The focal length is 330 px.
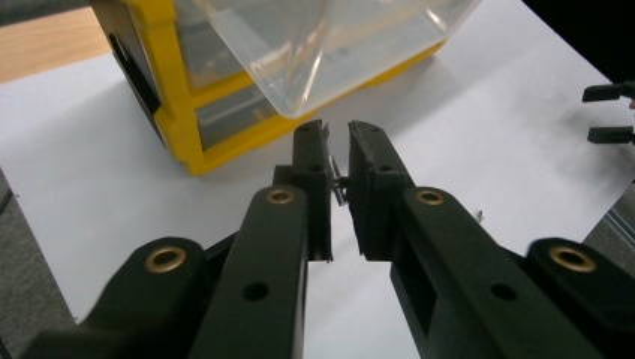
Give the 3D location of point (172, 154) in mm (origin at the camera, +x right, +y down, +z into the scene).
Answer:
(-120, -21, 268)

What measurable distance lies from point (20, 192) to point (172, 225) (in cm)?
13.5

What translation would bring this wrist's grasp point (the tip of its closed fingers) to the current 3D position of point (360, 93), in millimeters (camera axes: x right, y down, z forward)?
(51, -108, 316)

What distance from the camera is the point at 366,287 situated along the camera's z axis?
0.33 metres

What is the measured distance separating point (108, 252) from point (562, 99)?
0.65m

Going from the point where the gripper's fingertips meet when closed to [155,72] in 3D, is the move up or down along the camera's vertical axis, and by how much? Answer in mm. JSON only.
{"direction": "up", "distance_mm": 59}

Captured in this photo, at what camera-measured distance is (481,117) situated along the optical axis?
1.498 ft

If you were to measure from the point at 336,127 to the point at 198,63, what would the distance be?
0.21 m

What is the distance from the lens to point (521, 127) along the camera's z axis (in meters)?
0.47

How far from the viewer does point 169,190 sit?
32.0cm

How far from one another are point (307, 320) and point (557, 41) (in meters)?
0.64

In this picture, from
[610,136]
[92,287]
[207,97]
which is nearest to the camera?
[207,97]

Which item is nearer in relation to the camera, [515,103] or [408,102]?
[408,102]

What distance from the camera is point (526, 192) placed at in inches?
16.57

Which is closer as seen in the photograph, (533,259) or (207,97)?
(533,259)

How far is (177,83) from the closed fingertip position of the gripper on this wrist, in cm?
14.5

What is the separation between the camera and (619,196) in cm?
45.7

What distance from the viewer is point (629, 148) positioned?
50.4cm

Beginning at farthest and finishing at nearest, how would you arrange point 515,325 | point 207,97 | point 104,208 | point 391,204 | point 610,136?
1. point 610,136
2. point 104,208
3. point 207,97
4. point 391,204
5. point 515,325

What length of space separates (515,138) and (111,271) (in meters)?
0.51

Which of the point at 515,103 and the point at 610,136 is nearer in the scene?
the point at 610,136

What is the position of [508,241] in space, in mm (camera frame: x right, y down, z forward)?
(227, 73, 384)

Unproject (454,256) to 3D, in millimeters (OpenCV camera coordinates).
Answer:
(26, 15, 61)

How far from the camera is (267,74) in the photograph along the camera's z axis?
120 mm

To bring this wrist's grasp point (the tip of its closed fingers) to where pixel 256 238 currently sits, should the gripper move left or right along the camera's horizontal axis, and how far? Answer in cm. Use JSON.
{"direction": "left", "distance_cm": 1.7}

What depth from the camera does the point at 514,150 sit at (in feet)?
1.46

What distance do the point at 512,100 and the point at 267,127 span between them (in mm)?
380
